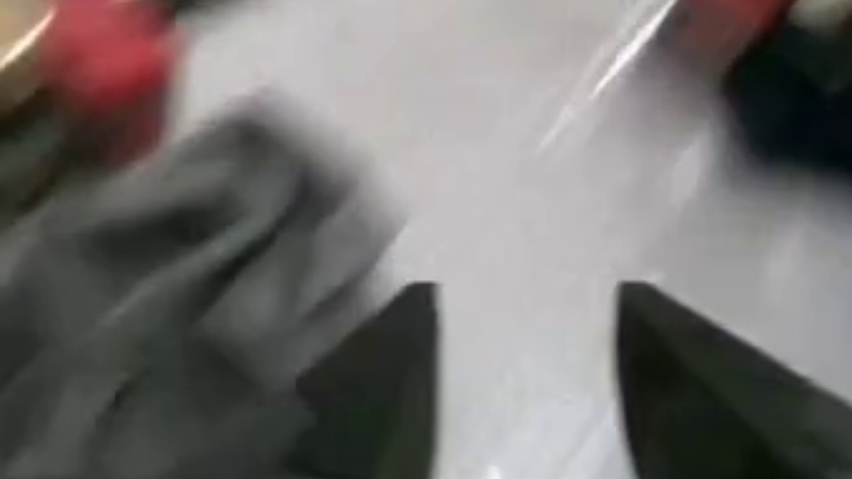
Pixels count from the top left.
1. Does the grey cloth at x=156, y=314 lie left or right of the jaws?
left
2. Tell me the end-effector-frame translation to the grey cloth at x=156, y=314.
left: 13.0 cm, then down: 10.1 cm, then forward: 18.3 cm
